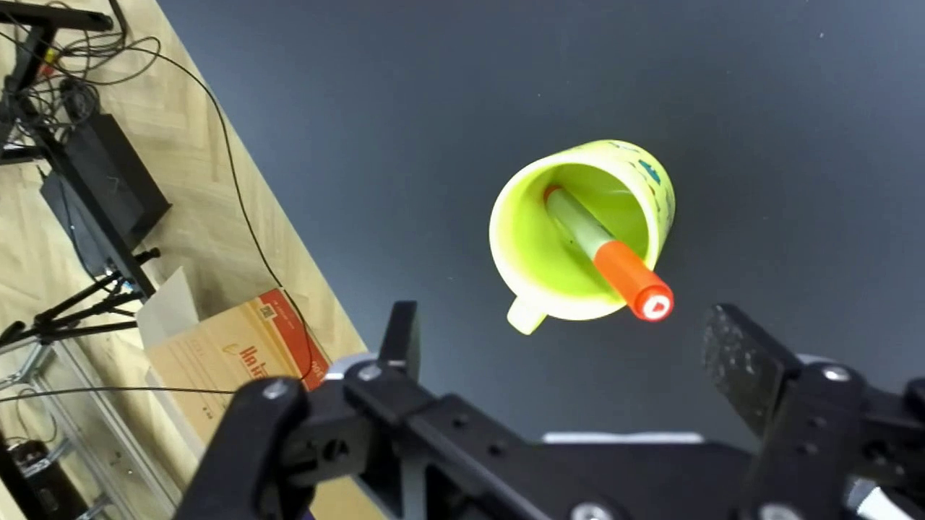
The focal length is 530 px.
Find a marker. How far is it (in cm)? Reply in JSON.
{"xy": [611, 254], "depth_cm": 25.3}
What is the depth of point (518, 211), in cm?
29.7
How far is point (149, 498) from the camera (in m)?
2.220
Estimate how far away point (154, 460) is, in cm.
219.5
